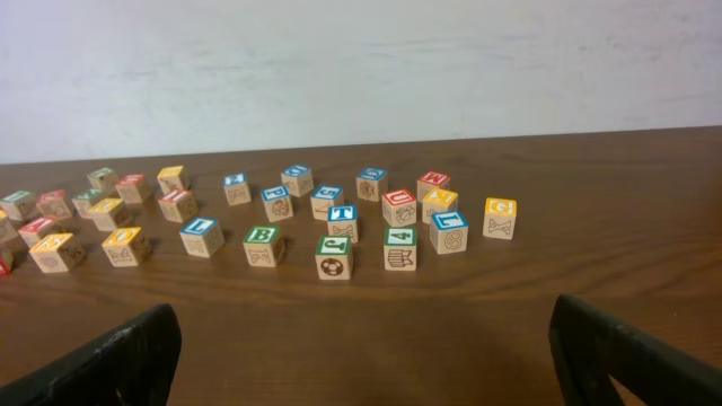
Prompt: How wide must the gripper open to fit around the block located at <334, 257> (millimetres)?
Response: Best guess: 33 millimetres.

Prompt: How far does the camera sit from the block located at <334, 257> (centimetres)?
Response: It's about 33.5 centimetres away.

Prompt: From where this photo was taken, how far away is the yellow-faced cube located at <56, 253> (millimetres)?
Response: Approximately 377 millimetres.

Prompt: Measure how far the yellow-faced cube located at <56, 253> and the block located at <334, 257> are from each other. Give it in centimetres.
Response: Best guess: 29.4 centimetres.

